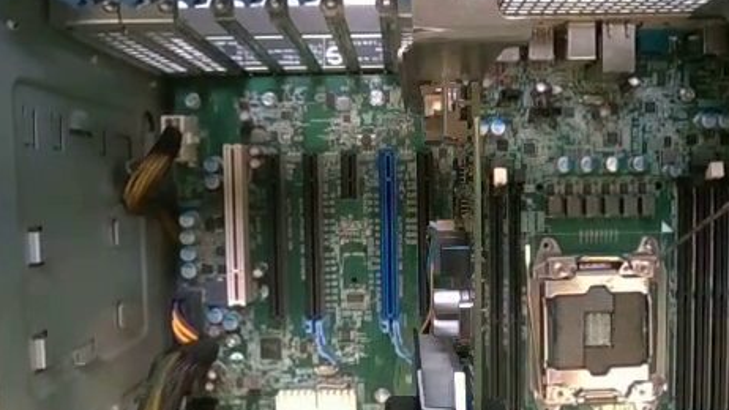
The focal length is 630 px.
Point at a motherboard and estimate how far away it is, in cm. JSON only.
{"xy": [598, 191], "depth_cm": 34.0}
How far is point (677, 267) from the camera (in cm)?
34.4
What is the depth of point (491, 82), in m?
0.334
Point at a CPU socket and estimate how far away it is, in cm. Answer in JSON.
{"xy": [598, 306], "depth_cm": 34.3}
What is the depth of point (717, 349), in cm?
34.5
